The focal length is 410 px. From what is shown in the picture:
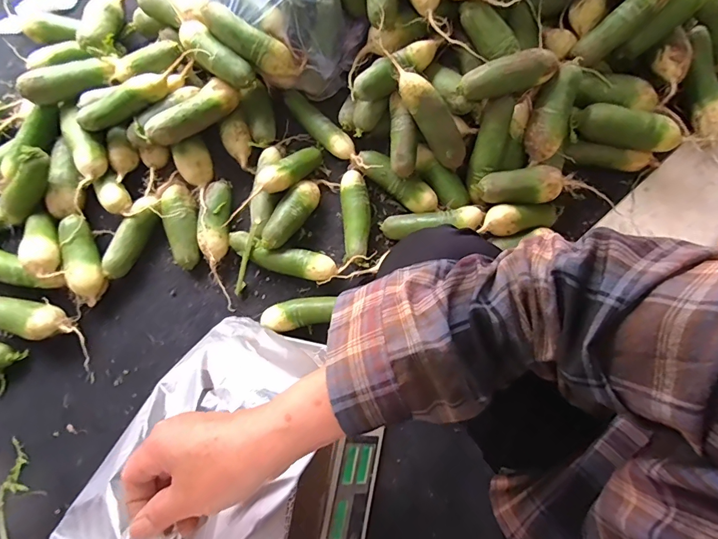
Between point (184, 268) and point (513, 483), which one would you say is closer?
point (513, 483)

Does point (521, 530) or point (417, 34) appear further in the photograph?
point (417, 34)

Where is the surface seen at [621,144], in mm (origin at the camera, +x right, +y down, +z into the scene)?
(466, -222, 723)

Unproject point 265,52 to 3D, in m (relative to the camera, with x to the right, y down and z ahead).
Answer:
(-0.167, -0.387, 0.730)

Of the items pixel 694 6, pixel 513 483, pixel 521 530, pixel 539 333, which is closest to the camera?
pixel 539 333

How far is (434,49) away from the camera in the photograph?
713 mm

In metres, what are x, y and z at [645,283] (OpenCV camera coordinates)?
(0.140, 0.007, 0.199)

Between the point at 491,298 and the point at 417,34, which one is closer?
the point at 491,298

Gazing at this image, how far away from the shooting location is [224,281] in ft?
2.583

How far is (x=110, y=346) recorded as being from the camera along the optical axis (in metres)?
0.777

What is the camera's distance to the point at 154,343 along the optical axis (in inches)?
30.48

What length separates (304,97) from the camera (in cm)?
83.6

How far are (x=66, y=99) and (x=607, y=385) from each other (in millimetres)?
991

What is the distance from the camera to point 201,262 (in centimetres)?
79.8

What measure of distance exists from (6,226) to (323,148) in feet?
2.145

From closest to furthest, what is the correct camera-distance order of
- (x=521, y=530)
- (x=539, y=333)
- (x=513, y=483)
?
(x=539, y=333) < (x=521, y=530) < (x=513, y=483)

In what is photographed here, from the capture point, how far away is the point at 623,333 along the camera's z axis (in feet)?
0.664

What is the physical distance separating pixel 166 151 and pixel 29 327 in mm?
404

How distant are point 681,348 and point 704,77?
878 mm

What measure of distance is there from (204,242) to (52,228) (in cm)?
29.7

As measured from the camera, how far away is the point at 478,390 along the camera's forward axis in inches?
10.00

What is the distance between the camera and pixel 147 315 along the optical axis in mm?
787

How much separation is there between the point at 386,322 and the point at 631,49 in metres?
0.807
